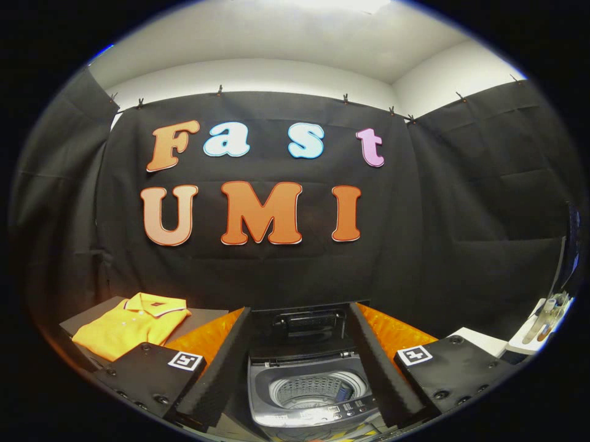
* **estimated depth of pixel x=185, y=96:** 84.2 centimeters
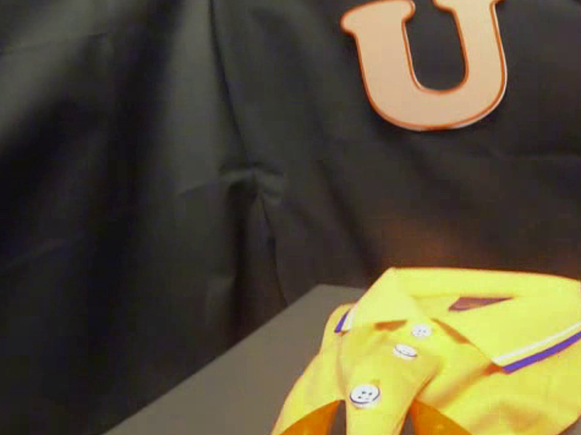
* **estimated depth of pixel x=80, y=78:** 53.2 centimeters
